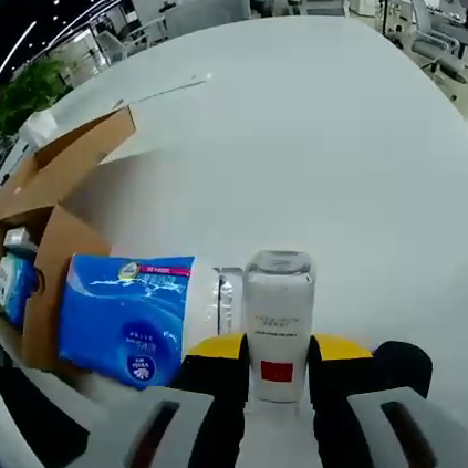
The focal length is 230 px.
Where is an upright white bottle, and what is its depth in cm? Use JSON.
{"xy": [278, 310], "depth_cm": 8.8}
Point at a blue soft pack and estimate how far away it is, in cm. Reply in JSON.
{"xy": [125, 315], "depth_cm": 12.1}
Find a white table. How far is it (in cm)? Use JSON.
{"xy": [341, 149], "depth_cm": 24.4}
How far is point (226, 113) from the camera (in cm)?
30.4
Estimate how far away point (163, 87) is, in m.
0.399
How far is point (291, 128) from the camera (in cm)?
26.9
